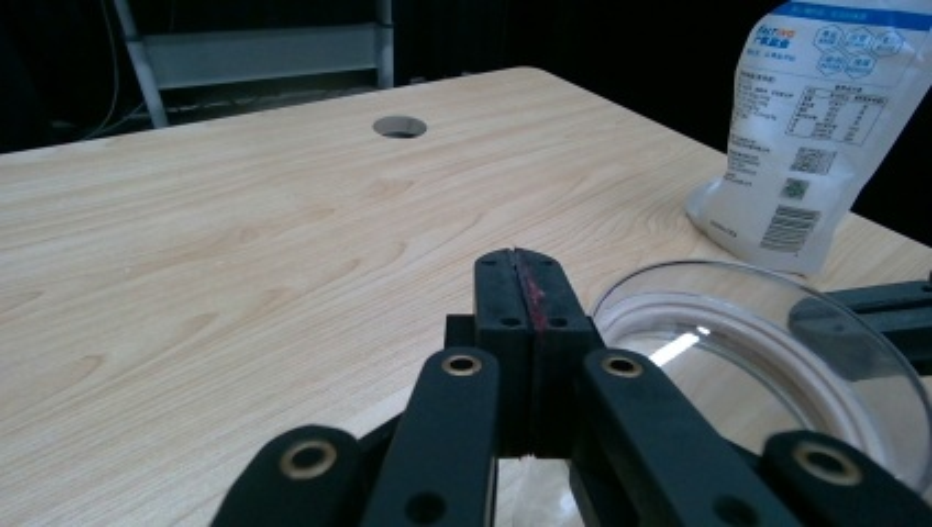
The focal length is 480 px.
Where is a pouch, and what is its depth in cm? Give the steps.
Position in the image: (807, 132)
Endpoints: (737, 71), (882, 158)
Apparent size = sqrt((882 - 737)**2 + (158 - 71)**2) = 169 px
Real size ~ 9.3 cm
Depth = focal length * real size / apparent size = 480 * 9.3 / 169 = 26.4 cm
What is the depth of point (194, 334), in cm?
23.6
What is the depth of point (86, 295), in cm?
24.9
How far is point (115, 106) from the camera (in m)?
1.397
